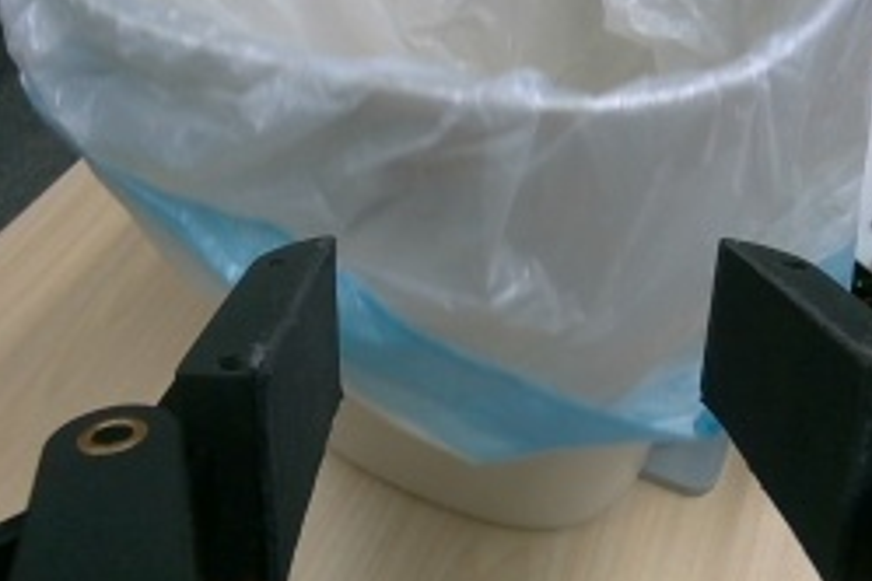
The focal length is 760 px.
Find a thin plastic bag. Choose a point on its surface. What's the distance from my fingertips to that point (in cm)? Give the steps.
Where the fingertips would meet: at (523, 295), depth ≈ 11.4 cm
Thin plastic bag: at (481, 47), depth ≈ 33.8 cm
Forward = object depth − fingertip depth = 33.8 − 11.4 = 22.4 cm
Right of the fingertips ≈ 0.0 cm
Down from the fingertips ≈ -9.6 cm
Straight-line distance = √(forward² + right² + down²) = √(22.4² + 0.0² + (-9.6)²) = 24.4 cm
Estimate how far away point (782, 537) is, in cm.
32.1
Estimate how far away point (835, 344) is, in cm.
7.6
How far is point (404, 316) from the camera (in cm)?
17.1
